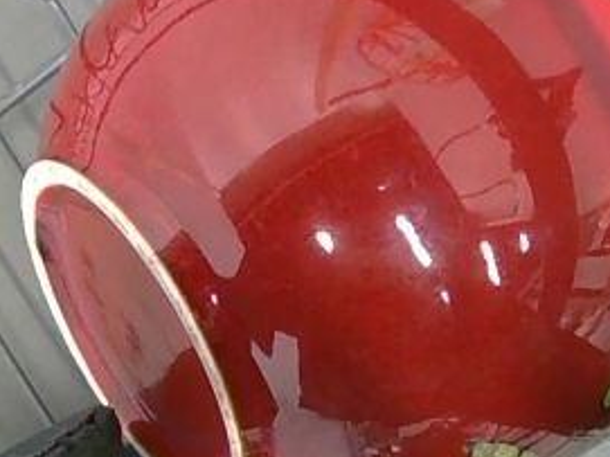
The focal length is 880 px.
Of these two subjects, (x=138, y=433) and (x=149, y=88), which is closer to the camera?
(x=149, y=88)

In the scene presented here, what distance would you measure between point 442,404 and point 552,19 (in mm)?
50

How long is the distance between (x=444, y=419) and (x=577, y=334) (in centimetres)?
2.0

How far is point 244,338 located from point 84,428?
0.038 m

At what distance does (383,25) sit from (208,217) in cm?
3.1

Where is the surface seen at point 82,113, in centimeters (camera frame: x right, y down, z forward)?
(-3.0, -1.5, 12.5)

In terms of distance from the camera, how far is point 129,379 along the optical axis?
0.133 meters

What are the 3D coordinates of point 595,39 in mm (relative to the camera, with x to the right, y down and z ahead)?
(36, -23, 110)

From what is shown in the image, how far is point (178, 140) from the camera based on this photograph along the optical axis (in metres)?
0.113

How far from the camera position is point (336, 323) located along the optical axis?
107 mm

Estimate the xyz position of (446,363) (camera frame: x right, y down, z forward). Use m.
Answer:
(0.018, 0.017, 0.108)

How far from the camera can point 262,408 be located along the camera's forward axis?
114 mm

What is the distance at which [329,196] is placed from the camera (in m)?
0.106

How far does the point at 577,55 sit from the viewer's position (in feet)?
0.355

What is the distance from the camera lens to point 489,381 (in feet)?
0.360

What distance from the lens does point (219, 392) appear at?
0.376 ft

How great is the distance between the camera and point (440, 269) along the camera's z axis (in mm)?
105

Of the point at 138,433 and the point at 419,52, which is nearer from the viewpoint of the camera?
the point at 419,52

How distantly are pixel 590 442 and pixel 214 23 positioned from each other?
7.8 centimetres
